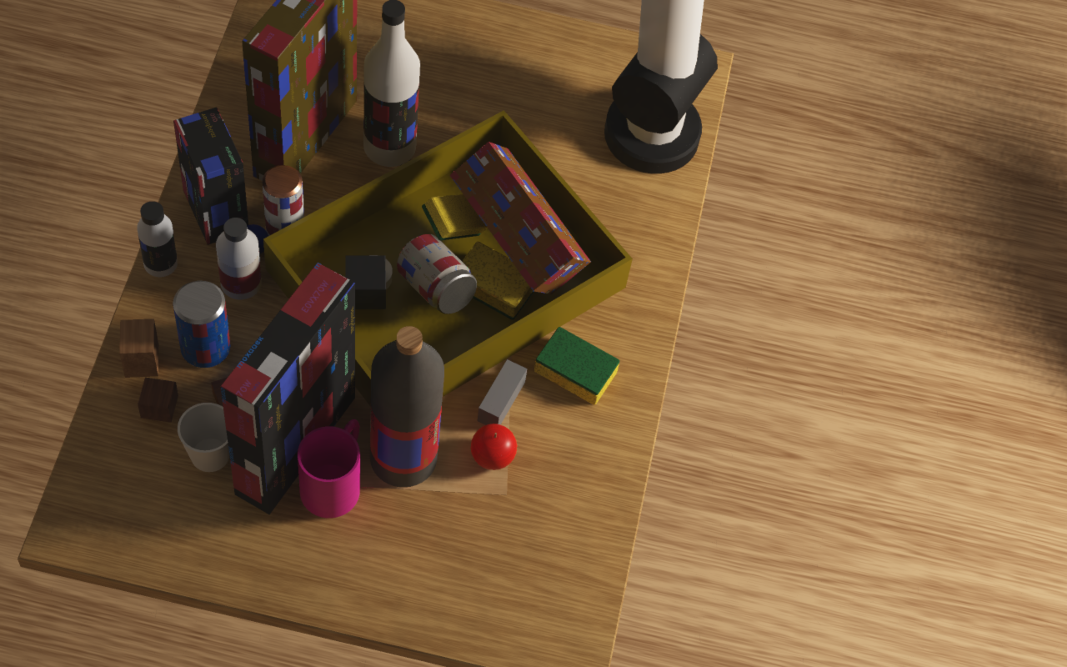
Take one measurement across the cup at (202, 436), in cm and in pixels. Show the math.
Actual span ~ 8.7 cm
Opposite edges: (198, 403), (207, 471)
Span in the image = sqrt((207 - 198)**2 + (471 - 403)**2) = 69 px
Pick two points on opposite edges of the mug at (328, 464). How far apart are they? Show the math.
Actual span ~ 12.1 cm
Opposite edges: (327, 426), (330, 518)
Span in the image = sqrt((330 - 327)**2 + (518 - 426)**2) = 92 px
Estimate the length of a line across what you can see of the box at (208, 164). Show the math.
Actual span ~ 15.1 cm
Opposite edges: (192, 114), (227, 219)
Span in the image = sqrt((227 - 192)**2 + (219 - 114)**2) = 111 px
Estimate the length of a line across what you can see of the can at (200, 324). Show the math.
Actual span ~ 6.4 cm
Opposite edges: (176, 327), (227, 321)
Span in the image = sqrt((227 - 176)**2 + (327 - 321)**2) = 51 px
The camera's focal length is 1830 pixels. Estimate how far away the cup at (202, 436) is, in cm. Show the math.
Depth = focal length * actual span / span in the image = 1830 * 8.7 / 69 = 230.7 cm
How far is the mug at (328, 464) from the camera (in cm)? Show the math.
Depth = focal length * actual span / span in the image = 1830 * 12.1 / 92 = 240.7 cm
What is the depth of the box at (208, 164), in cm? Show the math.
Depth = focal length * actual span / span in the image = 1830 * 15.1 / 111 = 248.9 cm
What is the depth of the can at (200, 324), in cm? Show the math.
Depth = focal length * actual span / span in the image = 1830 * 6.4 / 51 = 229.6 cm
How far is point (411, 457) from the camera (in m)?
2.295
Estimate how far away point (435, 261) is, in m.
2.435
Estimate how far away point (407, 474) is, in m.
2.337
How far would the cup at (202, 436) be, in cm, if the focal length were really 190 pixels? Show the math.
Depth = focal length * actual span / span in the image = 190 * 8.7 / 69 = 24.0 cm
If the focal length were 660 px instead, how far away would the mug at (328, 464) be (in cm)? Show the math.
Depth = focal length * actual span / span in the image = 660 * 12.1 / 92 = 86.8 cm
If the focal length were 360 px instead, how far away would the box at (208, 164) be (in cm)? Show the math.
Depth = focal length * actual span / span in the image = 360 * 15.1 / 111 = 49.0 cm
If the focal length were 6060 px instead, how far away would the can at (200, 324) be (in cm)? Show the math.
Depth = focal length * actual span / span in the image = 6060 * 6.4 / 51 = 760.5 cm
